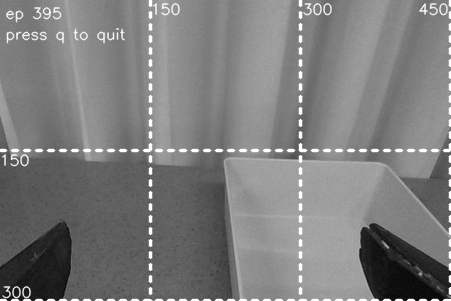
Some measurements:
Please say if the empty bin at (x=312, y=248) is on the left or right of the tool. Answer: Right
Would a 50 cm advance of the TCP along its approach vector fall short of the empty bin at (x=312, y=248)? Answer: No
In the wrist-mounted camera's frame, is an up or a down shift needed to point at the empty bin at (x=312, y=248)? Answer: Down
